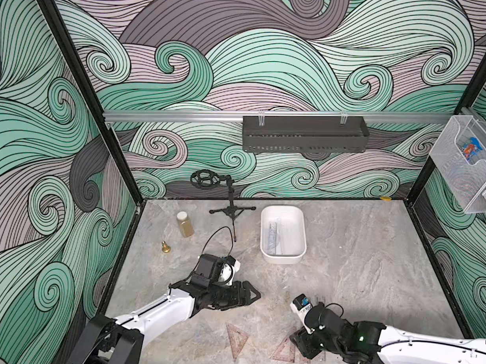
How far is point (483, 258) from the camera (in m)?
0.88
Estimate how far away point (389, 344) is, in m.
0.55
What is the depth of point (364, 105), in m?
0.96
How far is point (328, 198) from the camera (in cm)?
127.1
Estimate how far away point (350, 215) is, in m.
1.18
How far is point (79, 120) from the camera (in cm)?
88.5
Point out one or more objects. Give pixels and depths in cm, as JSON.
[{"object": "clear semicircle protractor", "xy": [273, 236], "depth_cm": 110.7}, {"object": "white plastic storage box", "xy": [284, 228], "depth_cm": 113.6}, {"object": "blue red packet", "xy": [470, 149], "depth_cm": 85.3}, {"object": "spice jar with white lid", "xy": [186, 230], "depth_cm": 108.7}, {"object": "black tripod headphone stand", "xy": [205, 179], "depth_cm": 95.5}, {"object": "pink set square", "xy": [238, 339], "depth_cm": 85.6}]
